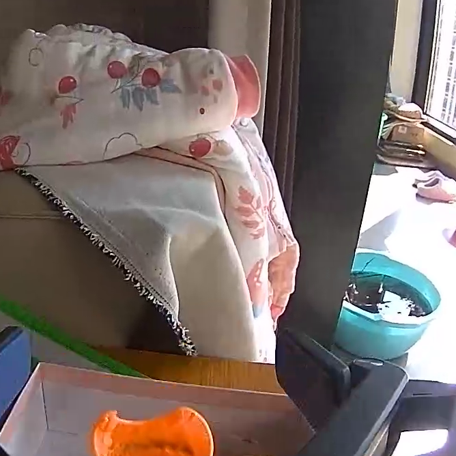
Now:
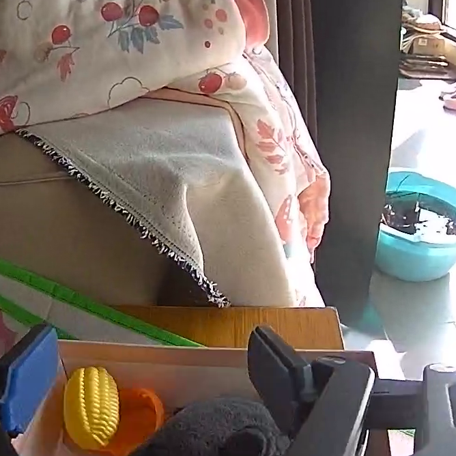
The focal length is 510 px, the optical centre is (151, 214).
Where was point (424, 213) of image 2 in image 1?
[387, 294]
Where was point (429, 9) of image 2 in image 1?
[412, 98]
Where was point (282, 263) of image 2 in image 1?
[250, 321]
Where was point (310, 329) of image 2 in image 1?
[271, 382]
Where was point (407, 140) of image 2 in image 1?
[378, 223]
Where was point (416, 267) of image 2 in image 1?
[374, 345]
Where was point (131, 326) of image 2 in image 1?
[103, 363]
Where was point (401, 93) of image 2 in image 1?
[376, 178]
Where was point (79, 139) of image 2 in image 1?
[74, 184]
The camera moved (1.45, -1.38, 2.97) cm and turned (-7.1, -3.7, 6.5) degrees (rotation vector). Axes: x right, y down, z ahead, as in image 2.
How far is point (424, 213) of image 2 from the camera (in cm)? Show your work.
In image 1: (387, 294)
Lens distortion: too large to triangulate
Depth by eye ≈ 132.5 cm
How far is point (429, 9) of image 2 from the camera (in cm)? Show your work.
In image 1: (412, 98)
Lens distortion: too large to triangulate
Depth by eye ≈ 299.4 cm
